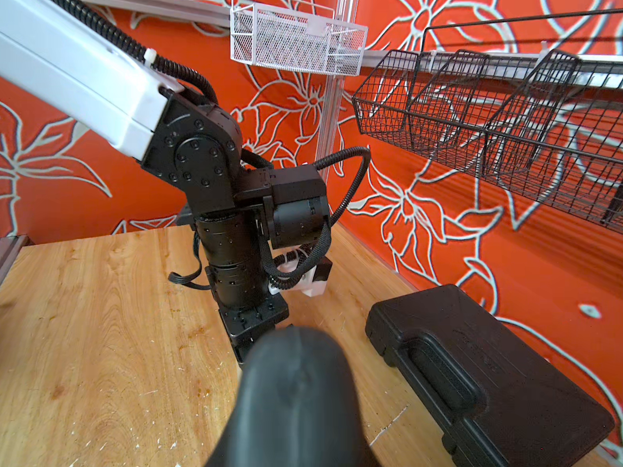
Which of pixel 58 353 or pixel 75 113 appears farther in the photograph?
pixel 58 353

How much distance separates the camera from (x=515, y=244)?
1.468 feet

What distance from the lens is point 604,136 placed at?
1.141ft

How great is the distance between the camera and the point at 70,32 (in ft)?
0.52

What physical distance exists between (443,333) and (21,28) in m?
0.52

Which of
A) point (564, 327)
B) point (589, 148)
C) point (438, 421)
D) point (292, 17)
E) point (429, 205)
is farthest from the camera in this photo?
point (429, 205)

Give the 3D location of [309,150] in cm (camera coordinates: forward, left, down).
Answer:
(81.0, 1.0, -23.9)

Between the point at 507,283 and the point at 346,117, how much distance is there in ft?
1.70

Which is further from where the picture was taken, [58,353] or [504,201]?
[504,201]

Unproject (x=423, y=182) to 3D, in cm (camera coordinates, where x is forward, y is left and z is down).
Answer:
(56.9, -22.9, -10.0)

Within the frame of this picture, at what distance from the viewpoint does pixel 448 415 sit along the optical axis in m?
0.33

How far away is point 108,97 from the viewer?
0.573 feet

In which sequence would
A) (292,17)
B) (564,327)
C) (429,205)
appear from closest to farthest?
(564,327) < (292,17) < (429,205)

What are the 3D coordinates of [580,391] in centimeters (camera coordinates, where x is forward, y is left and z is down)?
(36.1, -33.4, 18.3)

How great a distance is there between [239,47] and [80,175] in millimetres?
422

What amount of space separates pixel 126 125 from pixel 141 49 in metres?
0.06

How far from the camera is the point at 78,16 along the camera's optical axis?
166 millimetres

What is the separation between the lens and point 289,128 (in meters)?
0.74

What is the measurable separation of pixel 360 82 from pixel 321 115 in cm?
14.3

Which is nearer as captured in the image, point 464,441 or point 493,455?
point 493,455

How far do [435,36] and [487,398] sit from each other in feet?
1.77

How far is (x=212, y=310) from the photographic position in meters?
0.45

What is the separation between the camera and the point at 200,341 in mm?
396
